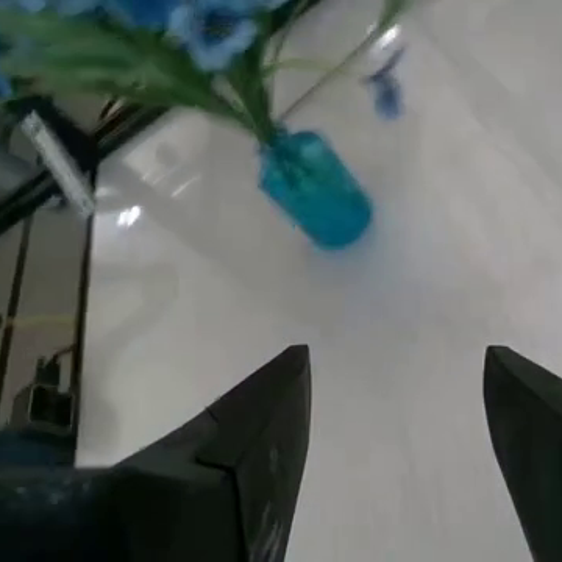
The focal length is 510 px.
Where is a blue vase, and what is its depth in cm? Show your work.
Position in the image: (308, 181)
Edges: (289, 212), (341, 162)
Size in pixels = sqrt((341 - 289)^2 + (212 - 162)^2) = 72 px
True size ≈ 5.7 cm
Distance from the camera = focal length * true size / size in pixels = 510 * 5.7 / 72 = 40.4 cm
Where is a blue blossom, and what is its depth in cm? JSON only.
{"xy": [381, 80], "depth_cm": 52.7}
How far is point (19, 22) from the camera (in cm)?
25.3
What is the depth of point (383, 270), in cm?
41.0
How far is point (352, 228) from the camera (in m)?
0.429
